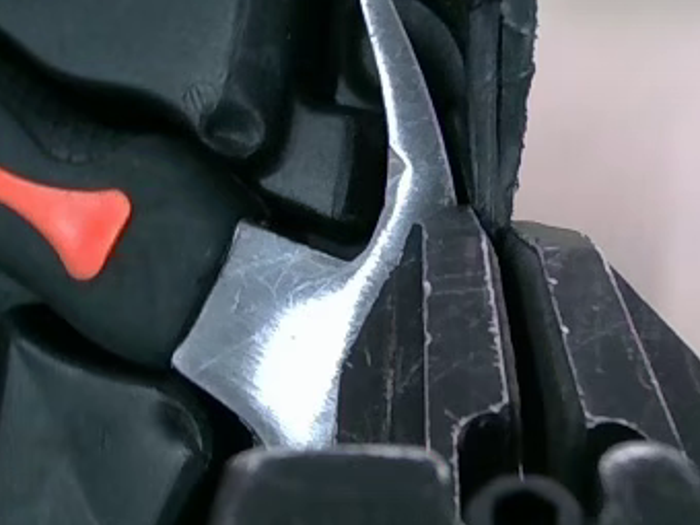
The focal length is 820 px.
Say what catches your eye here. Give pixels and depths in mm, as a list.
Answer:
- hammer (332, 285): 125 mm

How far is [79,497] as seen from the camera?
0.14m

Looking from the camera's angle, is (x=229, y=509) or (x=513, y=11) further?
(x=513, y=11)

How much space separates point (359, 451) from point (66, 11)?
10.3 cm

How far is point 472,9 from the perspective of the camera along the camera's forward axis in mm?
121

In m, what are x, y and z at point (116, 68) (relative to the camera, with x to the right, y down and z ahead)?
(-0.037, -0.032, 0.134)

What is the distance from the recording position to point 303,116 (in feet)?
0.45

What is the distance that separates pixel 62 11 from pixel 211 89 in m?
0.03

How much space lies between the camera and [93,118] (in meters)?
0.14

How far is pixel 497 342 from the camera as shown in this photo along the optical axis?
0.240ft

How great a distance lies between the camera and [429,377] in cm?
7.0

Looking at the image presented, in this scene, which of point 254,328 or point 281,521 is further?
point 254,328

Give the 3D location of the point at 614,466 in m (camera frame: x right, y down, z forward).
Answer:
(0.021, 0.016, 0.063)

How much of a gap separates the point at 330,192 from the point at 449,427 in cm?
7.5

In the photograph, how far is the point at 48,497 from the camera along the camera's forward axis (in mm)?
143

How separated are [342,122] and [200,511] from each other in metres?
0.07

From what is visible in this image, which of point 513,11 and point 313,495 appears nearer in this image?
point 313,495

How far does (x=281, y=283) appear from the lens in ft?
0.42
